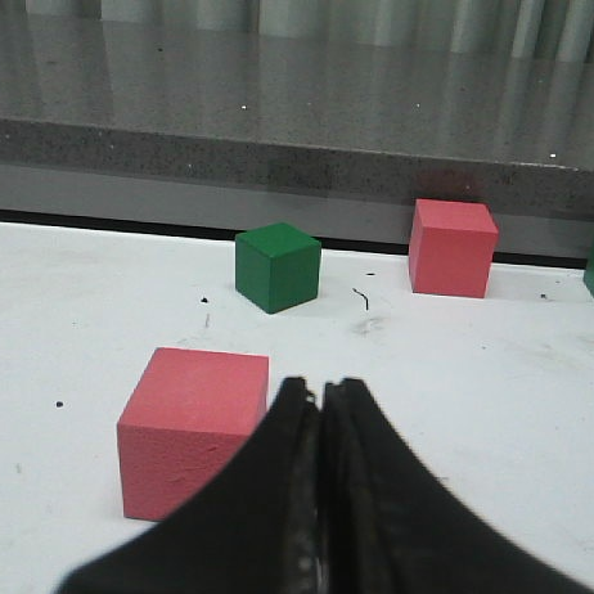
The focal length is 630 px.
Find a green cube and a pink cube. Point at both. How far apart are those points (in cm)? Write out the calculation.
Green cube: at (275, 256), depth ≈ 45.5 cm
Pink cube: at (453, 241), depth ≈ 49.7 cm
Gap across the image ≈ 13.7 cm
Depth gap = 49.7 - 45.5 = 4.2 cm
Total distance = √(gap across the image² + depth gap²) = √(13.7² + 4.2²) = 14.3 cm
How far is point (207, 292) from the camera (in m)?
0.497
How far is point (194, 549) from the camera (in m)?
0.064
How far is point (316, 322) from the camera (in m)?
0.471
